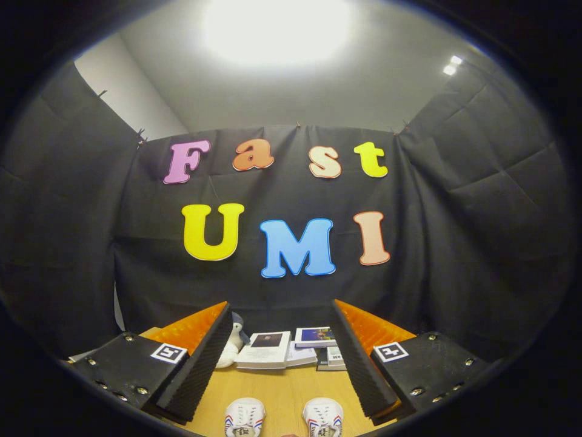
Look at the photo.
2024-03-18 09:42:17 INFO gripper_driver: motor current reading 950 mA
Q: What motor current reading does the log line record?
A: 950 mA
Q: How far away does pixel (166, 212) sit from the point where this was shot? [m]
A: About 0.973 m from the camera.
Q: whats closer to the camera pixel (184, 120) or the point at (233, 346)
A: The point at (233, 346) sits closer.
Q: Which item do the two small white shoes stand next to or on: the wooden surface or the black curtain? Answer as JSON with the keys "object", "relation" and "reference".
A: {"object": "white shoes", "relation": "on", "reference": "wooden surface"}
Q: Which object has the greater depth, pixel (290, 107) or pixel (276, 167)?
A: It's pixel (290, 107).
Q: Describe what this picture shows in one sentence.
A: A fisheye view shows a gripper's two jaws over a wooden surface with small white shoes and books, in front of a black curtain with colourful letters spelling "Fast UMI".
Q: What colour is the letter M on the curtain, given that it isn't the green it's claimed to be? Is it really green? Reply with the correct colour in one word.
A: Blue
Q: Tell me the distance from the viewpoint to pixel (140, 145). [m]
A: 1.106 m.
